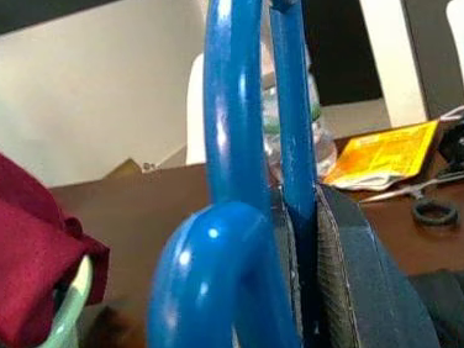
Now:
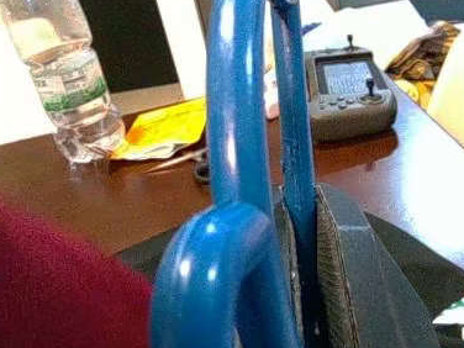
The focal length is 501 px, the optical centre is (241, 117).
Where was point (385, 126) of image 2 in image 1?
out of view
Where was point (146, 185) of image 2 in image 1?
hidden
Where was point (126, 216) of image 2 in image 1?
hidden
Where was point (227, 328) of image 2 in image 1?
on the gripper
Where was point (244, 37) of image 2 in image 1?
moved
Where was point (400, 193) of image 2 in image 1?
out of view
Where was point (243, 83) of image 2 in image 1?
moved
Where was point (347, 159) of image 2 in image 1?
out of view
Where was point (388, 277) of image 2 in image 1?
on the gripper
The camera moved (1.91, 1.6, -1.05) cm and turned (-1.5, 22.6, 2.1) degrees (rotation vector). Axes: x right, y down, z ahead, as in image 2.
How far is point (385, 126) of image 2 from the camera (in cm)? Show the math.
Same point in image 1: out of view, so can't triangulate
Depth ≈ 49.8 cm
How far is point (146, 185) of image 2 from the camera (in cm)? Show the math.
Same point in image 1: hidden, so can't triangulate
Depth ≈ 52.6 cm
